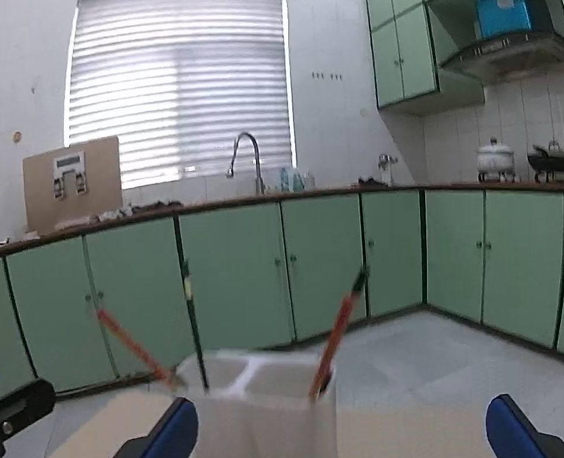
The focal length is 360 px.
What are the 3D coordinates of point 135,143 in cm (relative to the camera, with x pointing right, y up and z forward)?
(-87.3, 52.8, 198.1)

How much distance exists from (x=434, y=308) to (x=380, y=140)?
1260 millimetres

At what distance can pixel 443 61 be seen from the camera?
70.35 inches

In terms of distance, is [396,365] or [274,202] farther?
[274,202]

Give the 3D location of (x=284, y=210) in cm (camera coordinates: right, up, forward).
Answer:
(1.0, 8.7, 169.5)

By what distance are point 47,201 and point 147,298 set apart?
747mm

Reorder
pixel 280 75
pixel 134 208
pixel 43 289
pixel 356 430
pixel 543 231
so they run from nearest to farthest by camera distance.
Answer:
pixel 356 430 → pixel 543 231 → pixel 43 289 → pixel 134 208 → pixel 280 75

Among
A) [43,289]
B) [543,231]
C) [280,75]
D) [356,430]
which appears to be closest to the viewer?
[356,430]

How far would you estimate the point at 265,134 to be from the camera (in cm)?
224.4

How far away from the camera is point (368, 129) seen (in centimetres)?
248.2

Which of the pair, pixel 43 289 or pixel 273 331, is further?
pixel 273 331

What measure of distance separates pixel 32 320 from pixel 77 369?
12.45 inches

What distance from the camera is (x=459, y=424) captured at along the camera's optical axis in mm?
326

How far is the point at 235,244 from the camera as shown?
1.63m

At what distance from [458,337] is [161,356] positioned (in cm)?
148.4

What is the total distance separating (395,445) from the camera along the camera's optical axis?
12.49 inches

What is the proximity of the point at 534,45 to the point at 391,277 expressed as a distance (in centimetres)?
150.5

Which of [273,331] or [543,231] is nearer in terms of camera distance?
[543,231]

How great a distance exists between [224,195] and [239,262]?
25.92 inches

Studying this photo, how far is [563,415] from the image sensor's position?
0.82m

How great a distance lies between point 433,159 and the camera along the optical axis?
101.80 inches

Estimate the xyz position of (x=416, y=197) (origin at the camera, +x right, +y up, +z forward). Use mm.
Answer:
(771, 203, 1991)

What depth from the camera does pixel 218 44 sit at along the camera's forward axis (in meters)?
2.10
